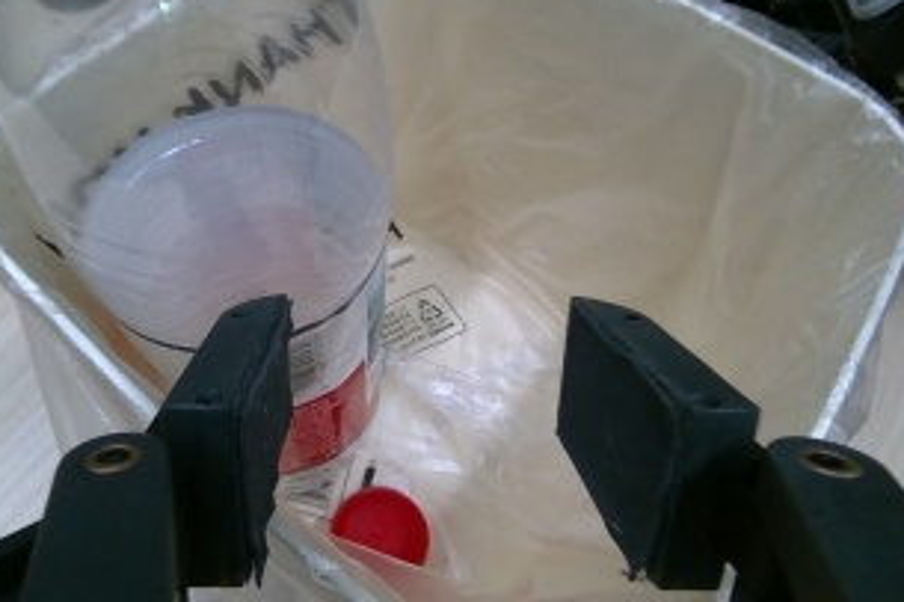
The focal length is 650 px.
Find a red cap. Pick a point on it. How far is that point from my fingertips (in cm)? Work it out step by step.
Where the fingertips would meet: pixel (428, 360), depth ~ 11.4 cm
Red cap: pixel (380, 529), depth ~ 21.6 cm
Ahead = object depth - fingertip depth = 21.6 - 11.4 = 10.2 cm
Right of the fingertips ~ -0.7 cm
Down from the fingertips ~ 6.4 cm
Straight-line distance = sqrt(ahead**2 + right**2 + down**2) = sqrt(10.2**2 + (-0.7)**2 + 6.4**2) = 12.1 cm
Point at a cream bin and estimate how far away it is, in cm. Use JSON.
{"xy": [887, 185], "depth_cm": 13.9}
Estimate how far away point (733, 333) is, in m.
0.182
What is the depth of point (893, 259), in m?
0.123
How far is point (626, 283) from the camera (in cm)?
22.9
